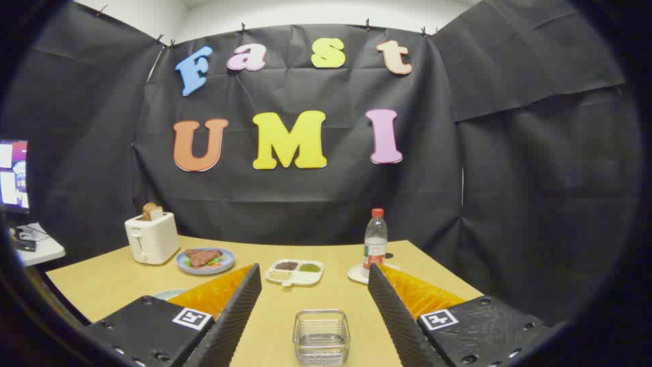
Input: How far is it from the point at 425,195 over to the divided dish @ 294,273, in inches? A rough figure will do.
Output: 30in.
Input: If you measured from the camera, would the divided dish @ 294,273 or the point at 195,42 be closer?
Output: The divided dish @ 294,273.
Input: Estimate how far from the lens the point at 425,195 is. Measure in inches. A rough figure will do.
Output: 39in.
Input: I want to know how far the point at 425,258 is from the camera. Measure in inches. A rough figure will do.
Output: 25in.
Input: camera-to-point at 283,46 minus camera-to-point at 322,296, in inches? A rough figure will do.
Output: 20in.
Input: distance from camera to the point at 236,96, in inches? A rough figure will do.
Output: 39in.
